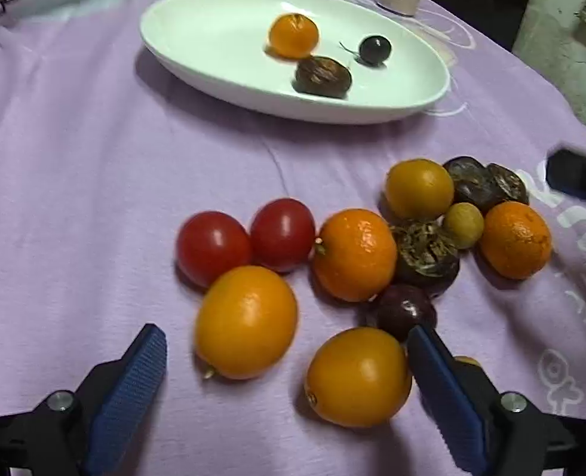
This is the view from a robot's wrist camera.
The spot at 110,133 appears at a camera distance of 0.194 m.
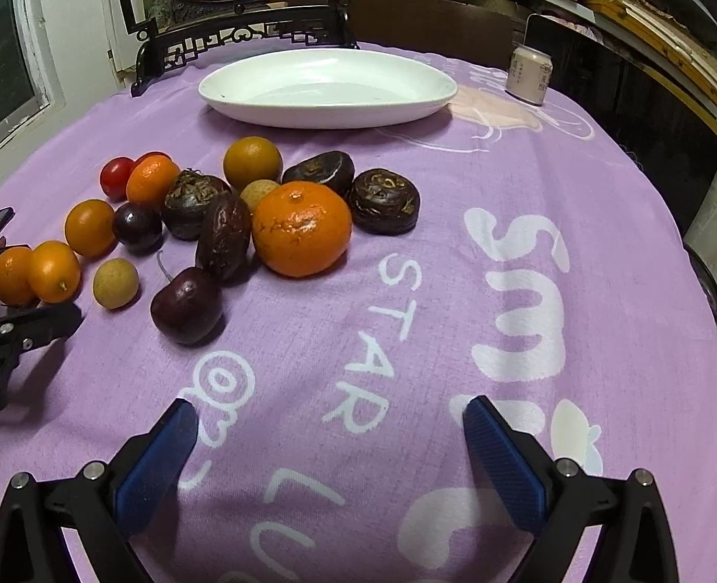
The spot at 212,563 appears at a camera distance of 0.070 m.
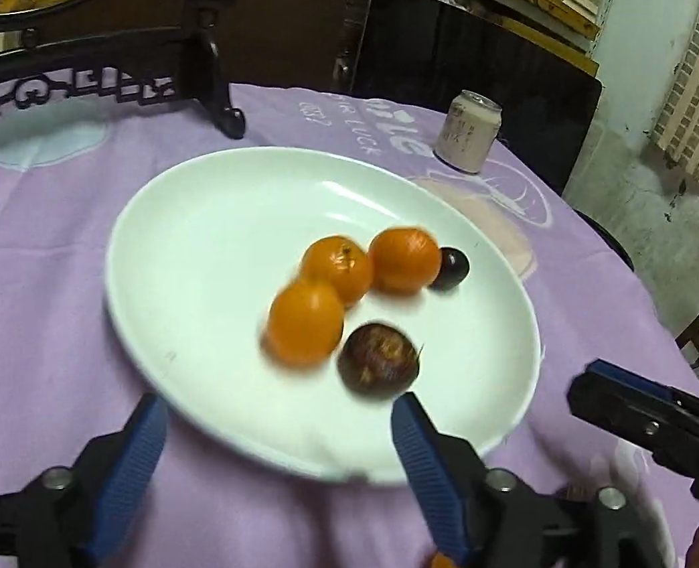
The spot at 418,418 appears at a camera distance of 0.103 m.
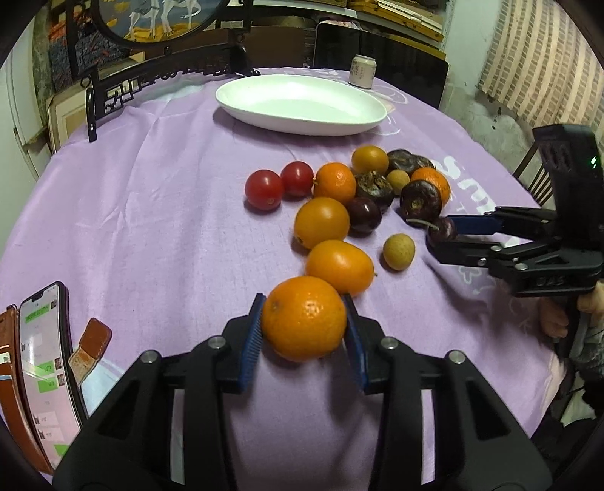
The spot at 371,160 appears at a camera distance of 0.202 m.
